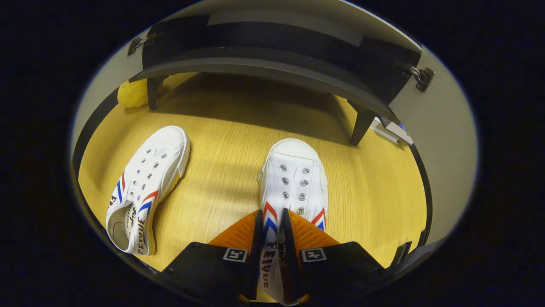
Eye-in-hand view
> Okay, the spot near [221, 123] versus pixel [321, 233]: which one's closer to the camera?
Pixel [321, 233]
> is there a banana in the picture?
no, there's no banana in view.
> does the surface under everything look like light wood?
yes, it does
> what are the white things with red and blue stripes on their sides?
a pair of sneakers
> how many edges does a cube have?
twelve
